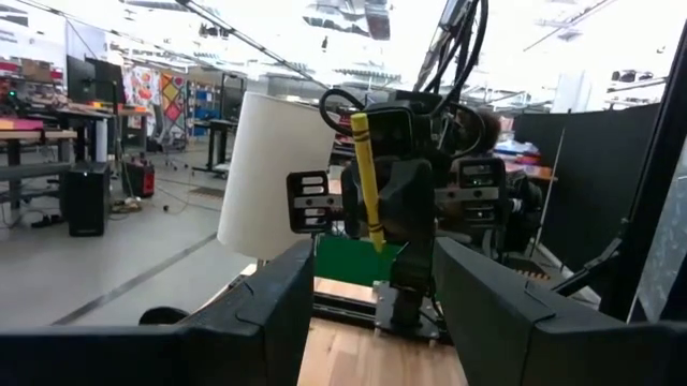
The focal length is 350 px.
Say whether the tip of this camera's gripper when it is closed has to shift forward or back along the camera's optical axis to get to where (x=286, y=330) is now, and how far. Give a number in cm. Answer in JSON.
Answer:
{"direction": "back", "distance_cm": 3.6}

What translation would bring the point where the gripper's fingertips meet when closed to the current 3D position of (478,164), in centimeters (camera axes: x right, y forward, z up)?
(9.8, 17.4, 4.5)

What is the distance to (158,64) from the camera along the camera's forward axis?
5445 millimetres

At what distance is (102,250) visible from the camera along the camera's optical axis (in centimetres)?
280.9

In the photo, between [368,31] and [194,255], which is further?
[368,31]

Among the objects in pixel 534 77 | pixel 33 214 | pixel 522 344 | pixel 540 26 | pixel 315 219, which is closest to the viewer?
pixel 522 344

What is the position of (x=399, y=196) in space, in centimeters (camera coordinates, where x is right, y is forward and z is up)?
(3.8, 24.6, -0.1)

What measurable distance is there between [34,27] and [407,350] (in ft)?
19.341

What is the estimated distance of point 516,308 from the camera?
2.53 inches

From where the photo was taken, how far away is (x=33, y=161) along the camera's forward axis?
11.246ft

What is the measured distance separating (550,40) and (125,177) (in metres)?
5.571

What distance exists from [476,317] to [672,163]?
0.697 meters

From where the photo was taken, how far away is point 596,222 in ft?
10.175

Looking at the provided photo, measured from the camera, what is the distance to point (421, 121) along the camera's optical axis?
32.1cm

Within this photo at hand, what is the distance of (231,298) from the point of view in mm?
68

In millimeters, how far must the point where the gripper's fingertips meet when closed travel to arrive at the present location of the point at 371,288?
775

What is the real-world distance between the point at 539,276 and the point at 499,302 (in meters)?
3.856

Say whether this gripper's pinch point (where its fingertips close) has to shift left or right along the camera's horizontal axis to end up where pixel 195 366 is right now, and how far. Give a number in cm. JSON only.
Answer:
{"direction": "left", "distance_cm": 2.7}

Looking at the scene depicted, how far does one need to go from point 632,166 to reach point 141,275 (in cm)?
393.8

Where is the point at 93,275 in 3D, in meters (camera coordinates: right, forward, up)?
(-1.770, 2.417, -0.557)

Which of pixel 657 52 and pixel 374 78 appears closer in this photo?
pixel 657 52

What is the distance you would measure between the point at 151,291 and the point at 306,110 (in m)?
2.332

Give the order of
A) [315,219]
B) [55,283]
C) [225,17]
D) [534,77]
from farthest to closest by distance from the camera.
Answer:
[225,17] > [534,77] > [55,283] > [315,219]

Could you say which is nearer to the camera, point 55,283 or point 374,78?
point 55,283

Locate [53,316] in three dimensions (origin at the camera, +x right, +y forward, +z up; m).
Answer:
(-1.633, 1.919, -0.676)

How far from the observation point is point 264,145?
514mm

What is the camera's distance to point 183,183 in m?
5.170
